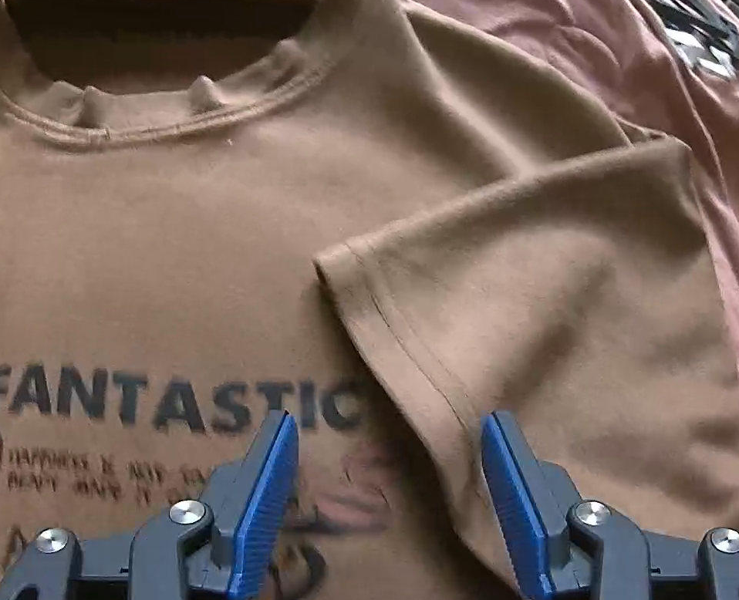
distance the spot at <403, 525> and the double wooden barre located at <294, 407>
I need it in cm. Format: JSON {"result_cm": null}
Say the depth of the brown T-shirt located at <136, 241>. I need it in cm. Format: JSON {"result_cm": 13.0}
